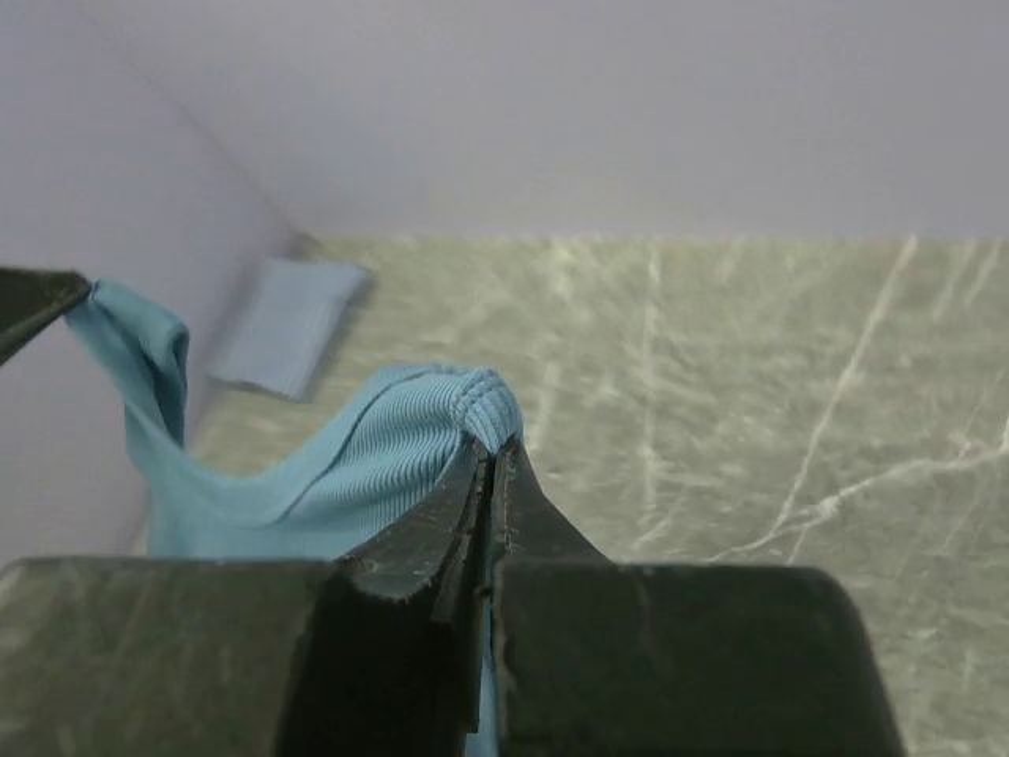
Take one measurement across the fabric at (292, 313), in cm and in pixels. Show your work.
Physical span: about 19.0 cm
Edge pixels: (255, 386), (318, 264)
Apparent span = sqrt((318 - 255)^2 + (386 - 264)^2) = 137 px
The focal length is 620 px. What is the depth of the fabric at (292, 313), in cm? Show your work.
Distance from the camera = focal length * physical span / apparent span = 620 * 19.0 / 137 = 86.0 cm
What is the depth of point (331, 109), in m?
0.689
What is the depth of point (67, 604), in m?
0.032
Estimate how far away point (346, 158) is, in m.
0.763
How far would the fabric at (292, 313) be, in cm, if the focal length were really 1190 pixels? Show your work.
Distance from the camera = focal length * physical span / apparent span = 1190 * 19.0 / 137 = 165.0 cm
